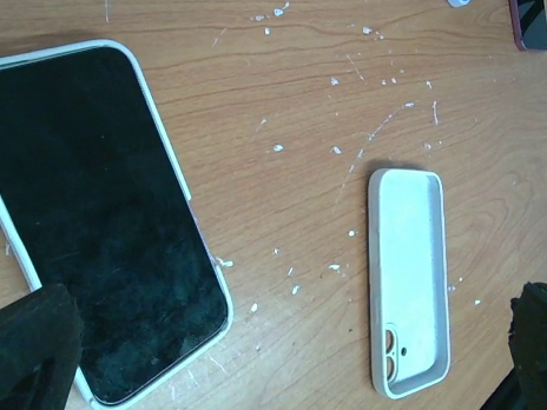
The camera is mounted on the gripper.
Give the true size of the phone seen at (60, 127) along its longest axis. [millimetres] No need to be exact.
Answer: 150 mm.
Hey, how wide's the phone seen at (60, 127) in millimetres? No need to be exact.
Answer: Maybe 75 mm.
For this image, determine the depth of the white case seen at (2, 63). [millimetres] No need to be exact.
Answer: Maybe 179 mm.
